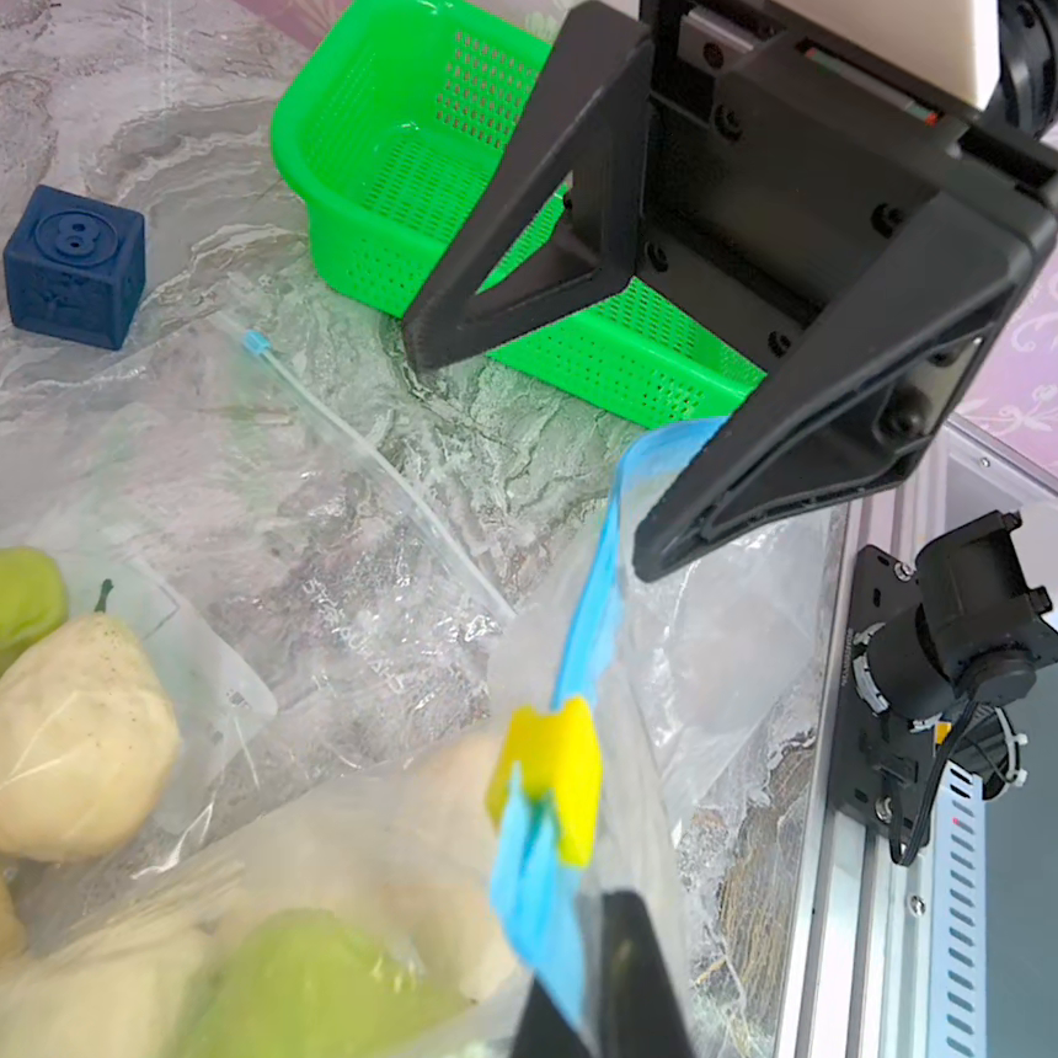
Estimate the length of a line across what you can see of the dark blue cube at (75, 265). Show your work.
Physical size ≈ 7.3 cm
Edge pixels: (56, 335), (93, 199)
Size in pixels = sqrt((93 - 56)^2 + (335 - 199)^2) = 141 px
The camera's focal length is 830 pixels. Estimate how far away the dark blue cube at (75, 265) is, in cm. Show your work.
Distance = focal length * physical size / size in pixels = 830 * 7.3 / 141 = 43.0 cm
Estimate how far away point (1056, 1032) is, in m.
0.49
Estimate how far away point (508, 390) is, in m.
0.58
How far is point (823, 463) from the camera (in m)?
0.18
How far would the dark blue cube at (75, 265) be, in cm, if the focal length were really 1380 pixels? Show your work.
Distance = focal length * physical size / size in pixels = 1380 * 7.3 / 141 = 71.4 cm
